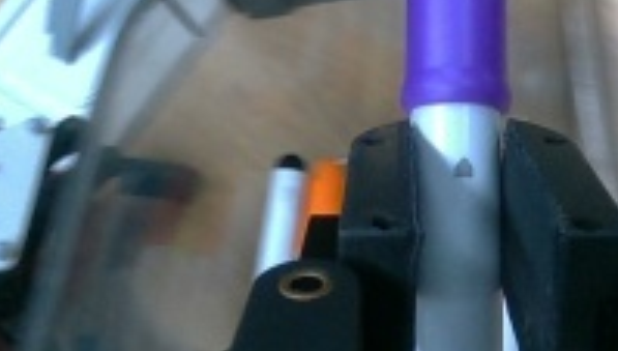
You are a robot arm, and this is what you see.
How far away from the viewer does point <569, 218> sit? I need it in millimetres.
Its depth is about 73 millimetres.
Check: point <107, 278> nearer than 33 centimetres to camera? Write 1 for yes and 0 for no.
1
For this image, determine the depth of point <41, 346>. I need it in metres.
I'd say 0.203 metres.
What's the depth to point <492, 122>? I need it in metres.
Estimated at 0.102 metres.
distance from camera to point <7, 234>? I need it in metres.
About 0.246 metres.
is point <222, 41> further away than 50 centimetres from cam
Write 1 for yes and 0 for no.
0
